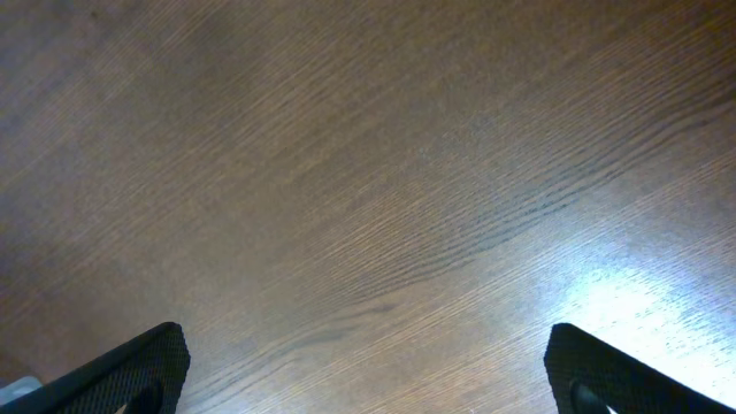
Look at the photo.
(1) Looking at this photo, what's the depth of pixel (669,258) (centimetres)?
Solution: approximately 27.9 centimetres
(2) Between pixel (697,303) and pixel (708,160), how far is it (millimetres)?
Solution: approximately 108 millimetres
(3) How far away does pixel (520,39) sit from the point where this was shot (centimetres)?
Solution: approximately 26.8 centimetres
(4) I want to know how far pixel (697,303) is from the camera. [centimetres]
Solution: approximately 28.2 centimetres
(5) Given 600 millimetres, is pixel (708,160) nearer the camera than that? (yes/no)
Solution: yes
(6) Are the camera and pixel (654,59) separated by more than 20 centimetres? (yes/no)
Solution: yes
